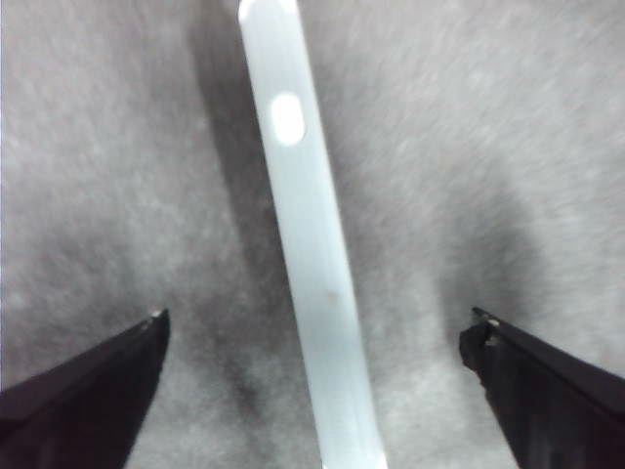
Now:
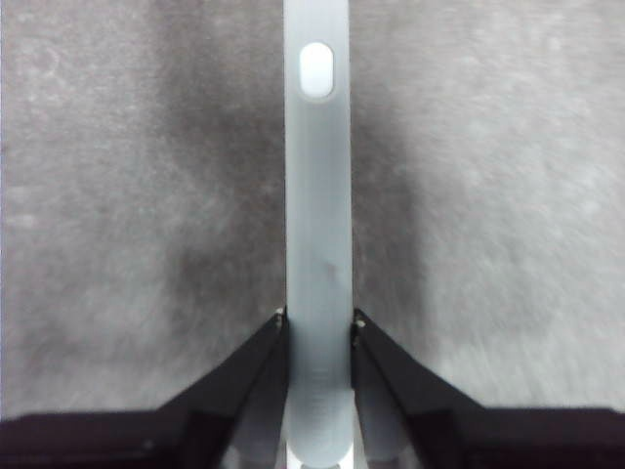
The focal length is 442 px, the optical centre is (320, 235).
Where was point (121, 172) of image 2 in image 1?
[104, 222]
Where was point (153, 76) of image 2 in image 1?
[112, 108]
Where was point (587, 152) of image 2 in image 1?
[607, 75]
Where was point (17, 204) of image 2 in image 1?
[5, 284]
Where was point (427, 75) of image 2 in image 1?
[410, 31]
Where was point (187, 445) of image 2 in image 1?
on the gripper
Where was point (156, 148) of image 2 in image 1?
[135, 186]
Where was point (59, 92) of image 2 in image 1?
[16, 151]
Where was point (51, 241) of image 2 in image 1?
[50, 315]
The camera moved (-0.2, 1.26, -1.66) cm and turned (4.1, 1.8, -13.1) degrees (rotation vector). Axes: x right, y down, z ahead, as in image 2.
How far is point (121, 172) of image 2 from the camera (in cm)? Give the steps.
In image 1: (104, 222)
Lens distortion: small
With the camera's turn undone = (104, 222) rotated by (-4.1, -1.8, 13.1) degrees = (93, 203)
Parallax in y = 203 - 172 = 31 px
Pixels from centre = 203 - 235 = -32 px
Depth = (focal length * move down - pixels from centre * move ahead) / parallax = (442 * 1.26 - (-32) * (-1.66)) / 31 = (556.92 - 53.12) / 31 = 503.8 / 31 = 16.3 cm
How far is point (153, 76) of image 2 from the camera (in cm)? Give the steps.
In image 1: (112, 108)
Lens distortion: small
With the camera's turn undone = (112, 108) rotated by (-4.1, -1.8, 13.1) degrees = (130, 95)
Parallax in x = 130 - 153 = -23 px
Pixels from centre = 130 - 320 = -190 px
Depth = (focal length * move right - pixels from centre * move ahead) / parallax = (442 * (-0.2) - (-190) * (-1.66)) / (-23) = (-88.4 - 315.4) / (-23) = -403.8 / (-23) = 17.6 cm
